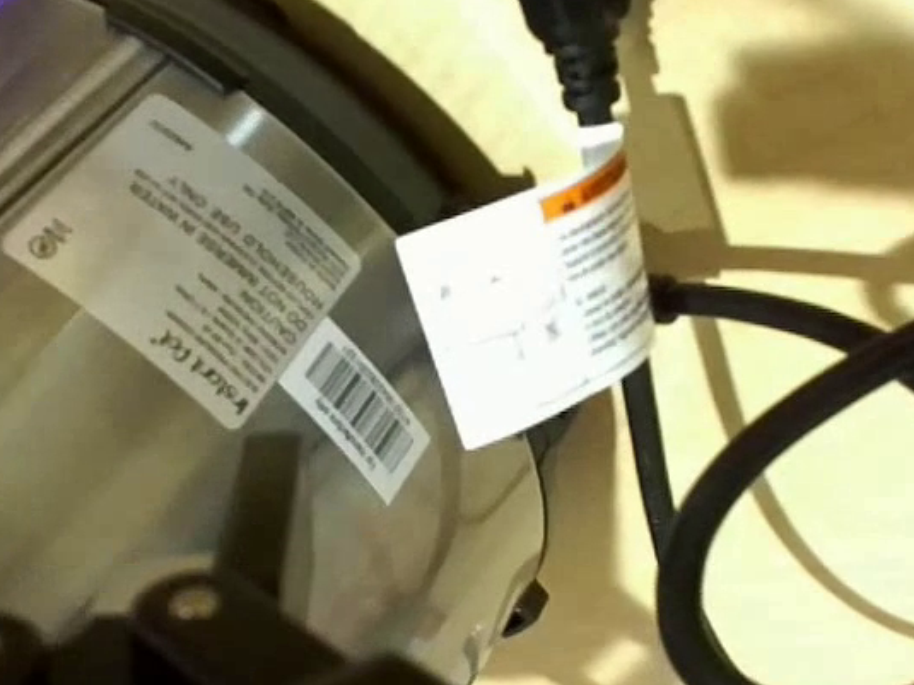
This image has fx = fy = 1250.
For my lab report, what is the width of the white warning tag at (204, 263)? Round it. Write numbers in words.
six centimetres
